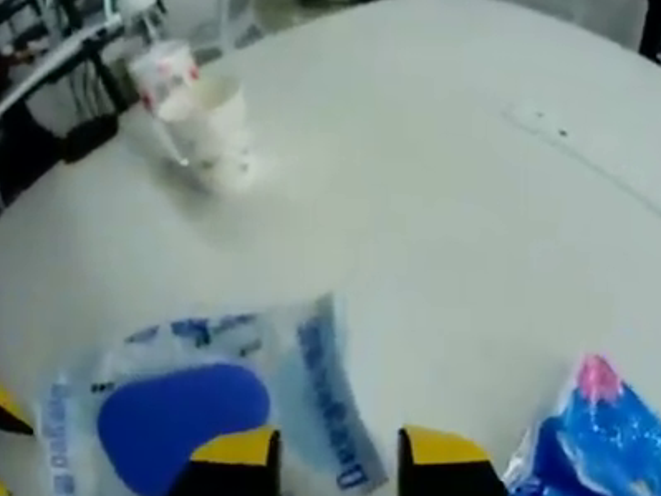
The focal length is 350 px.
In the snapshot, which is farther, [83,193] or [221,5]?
[221,5]

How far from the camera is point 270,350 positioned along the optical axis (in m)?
0.18

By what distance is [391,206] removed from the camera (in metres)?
0.24

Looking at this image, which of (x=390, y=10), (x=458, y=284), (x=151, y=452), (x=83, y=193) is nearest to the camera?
(x=151, y=452)

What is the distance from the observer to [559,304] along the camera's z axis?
175 mm

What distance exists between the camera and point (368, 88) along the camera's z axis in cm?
35.6

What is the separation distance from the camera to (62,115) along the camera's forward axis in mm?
1209

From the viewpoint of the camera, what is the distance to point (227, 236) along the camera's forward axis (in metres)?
0.24

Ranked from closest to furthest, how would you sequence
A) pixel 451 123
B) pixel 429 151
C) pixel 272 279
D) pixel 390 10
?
pixel 272 279, pixel 429 151, pixel 451 123, pixel 390 10

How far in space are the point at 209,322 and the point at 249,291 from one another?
0.03m

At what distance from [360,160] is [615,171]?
0.783 feet

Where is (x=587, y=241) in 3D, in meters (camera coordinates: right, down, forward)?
(0.180, -0.008, 0.199)

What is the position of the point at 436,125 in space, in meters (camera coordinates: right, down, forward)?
(0.096, -0.113, 0.297)

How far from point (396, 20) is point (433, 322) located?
57.1cm

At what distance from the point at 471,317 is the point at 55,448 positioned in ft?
0.86

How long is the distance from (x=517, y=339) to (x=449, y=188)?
121mm

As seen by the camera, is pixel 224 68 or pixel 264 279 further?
pixel 224 68

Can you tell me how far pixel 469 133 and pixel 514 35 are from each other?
1.240 ft

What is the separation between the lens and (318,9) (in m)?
3.20

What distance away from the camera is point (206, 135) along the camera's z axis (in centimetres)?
22.1

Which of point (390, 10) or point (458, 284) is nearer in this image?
point (458, 284)

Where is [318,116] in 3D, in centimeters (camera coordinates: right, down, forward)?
(-1.1, -12.9, 32.9)

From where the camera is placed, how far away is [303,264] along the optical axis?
0.717 ft
